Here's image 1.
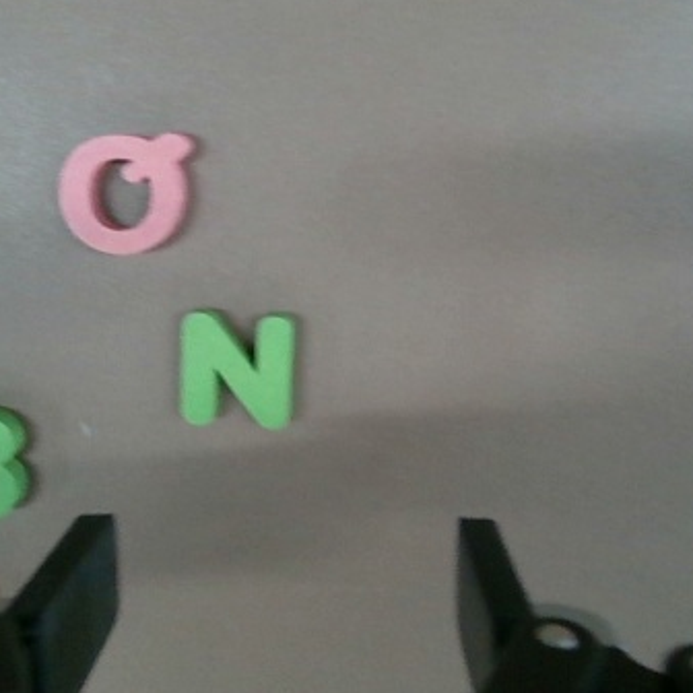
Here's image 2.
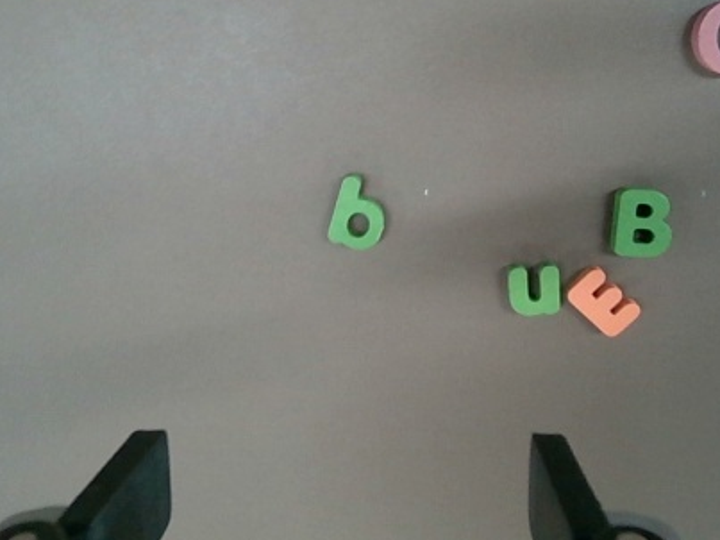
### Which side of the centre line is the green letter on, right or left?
Right

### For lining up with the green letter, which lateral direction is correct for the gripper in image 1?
Left

